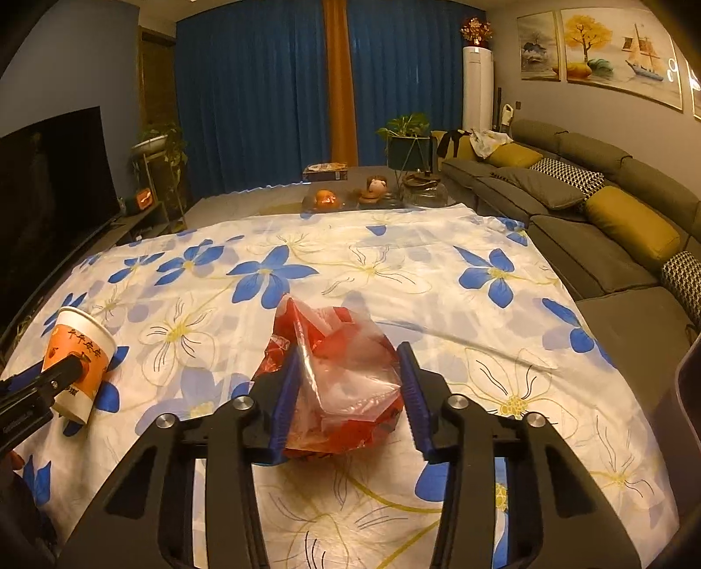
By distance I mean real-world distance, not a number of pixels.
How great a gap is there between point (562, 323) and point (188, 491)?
0.281 m

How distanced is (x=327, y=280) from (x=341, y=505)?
195mm

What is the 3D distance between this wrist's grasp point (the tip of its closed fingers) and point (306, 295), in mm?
123

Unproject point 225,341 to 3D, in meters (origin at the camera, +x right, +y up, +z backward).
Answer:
(-0.099, -0.044, -0.198)

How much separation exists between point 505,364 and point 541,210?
1403 mm

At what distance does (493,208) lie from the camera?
1439 millimetres

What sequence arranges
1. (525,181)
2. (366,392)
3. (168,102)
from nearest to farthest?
(366,392)
(525,181)
(168,102)

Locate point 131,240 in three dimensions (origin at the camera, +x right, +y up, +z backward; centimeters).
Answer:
(-133.2, 28.3, -125.3)

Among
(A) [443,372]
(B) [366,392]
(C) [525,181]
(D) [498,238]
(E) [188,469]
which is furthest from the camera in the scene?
(C) [525,181]

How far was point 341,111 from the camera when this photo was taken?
2389 millimetres

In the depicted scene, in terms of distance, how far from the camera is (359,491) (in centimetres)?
11.1

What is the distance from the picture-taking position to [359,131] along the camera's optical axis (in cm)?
255.2

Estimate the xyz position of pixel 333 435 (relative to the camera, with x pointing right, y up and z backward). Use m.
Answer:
(-0.006, -0.061, -0.099)

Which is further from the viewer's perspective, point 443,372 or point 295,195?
point 295,195

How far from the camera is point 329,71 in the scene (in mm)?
2132

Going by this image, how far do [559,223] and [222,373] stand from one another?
1461mm

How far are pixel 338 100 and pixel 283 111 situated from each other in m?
0.590

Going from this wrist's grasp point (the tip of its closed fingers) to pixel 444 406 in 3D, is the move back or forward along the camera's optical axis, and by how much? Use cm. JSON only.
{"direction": "back", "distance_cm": 5.6}

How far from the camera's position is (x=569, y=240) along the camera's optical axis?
89.6cm

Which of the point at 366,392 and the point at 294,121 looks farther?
the point at 294,121

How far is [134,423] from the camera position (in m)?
0.130

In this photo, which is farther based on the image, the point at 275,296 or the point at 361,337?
the point at 275,296

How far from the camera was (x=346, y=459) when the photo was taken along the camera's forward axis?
0.414 ft

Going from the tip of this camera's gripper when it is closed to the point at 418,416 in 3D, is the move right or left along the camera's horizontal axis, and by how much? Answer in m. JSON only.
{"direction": "right", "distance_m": 0.021}

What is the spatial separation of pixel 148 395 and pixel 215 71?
3.241m

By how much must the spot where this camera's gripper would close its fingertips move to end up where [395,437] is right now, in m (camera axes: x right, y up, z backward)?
(0.026, -0.050, -0.007)

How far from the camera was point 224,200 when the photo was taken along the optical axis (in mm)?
2592
